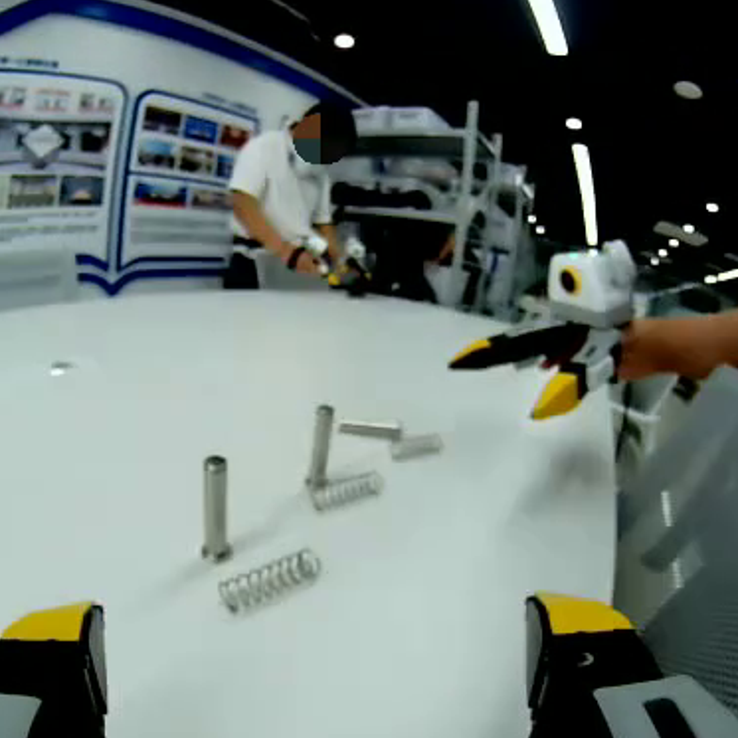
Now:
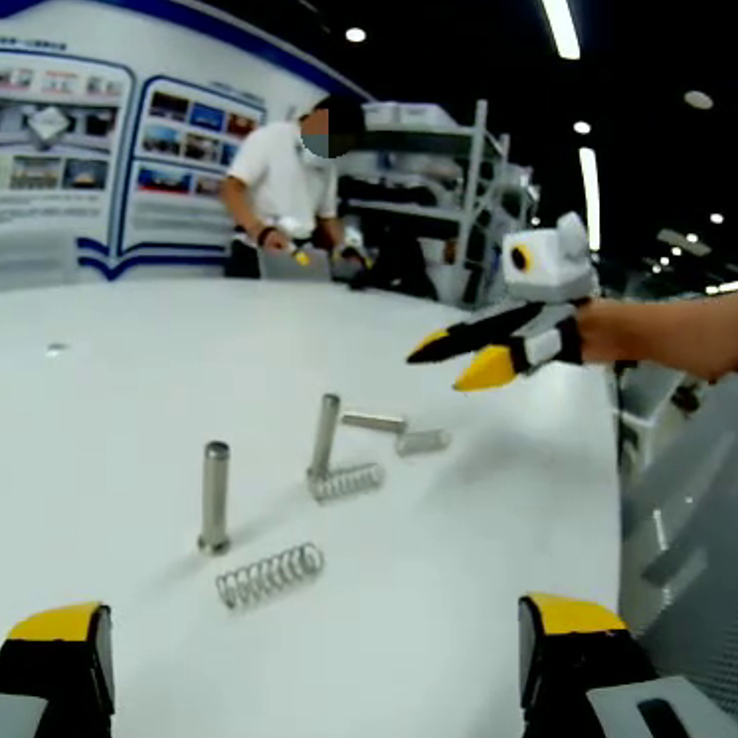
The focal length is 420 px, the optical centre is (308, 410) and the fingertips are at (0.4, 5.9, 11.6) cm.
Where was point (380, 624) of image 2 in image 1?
[377, 624]
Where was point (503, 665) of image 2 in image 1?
[507, 665]
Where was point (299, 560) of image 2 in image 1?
[297, 566]
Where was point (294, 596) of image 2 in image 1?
[294, 600]
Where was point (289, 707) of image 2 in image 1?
[288, 703]
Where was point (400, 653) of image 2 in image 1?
[396, 652]
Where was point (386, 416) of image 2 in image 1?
[382, 423]
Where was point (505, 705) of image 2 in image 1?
[510, 704]
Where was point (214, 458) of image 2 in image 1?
[213, 471]
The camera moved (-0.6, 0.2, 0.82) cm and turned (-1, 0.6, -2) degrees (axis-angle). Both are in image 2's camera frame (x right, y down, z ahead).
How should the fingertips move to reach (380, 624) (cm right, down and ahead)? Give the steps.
In image 1: (377, 624)
Lens distortion: too large to triangulate
Depth ≈ 17.1 cm
Right of the camera ≈ 3.3 cm
Down from the camera ≈ 9.7 cm
Offset = (right, down, depth) - fingertips = (3.3, 9.7, 17.1) - (0.4, 5.9, 11.6) = (2.9, 3.8, 5.5) cm
Between the fingers? no
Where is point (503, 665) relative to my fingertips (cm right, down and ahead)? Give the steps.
In image 1: (507, 665)
Lens distortion: too large to triangulate
Depth ≈ 15.0 cm
Right of the camera ≈ 8.9 cm
Down from the camera ≈ 11.6 cm
Offset = (right, down, depth) - fingertips = (8.9, 11.6, 15.0) - (0.4, 5.9, 11.6) = (8.5, 5.7, 3.4) cm
Between the fingers? no
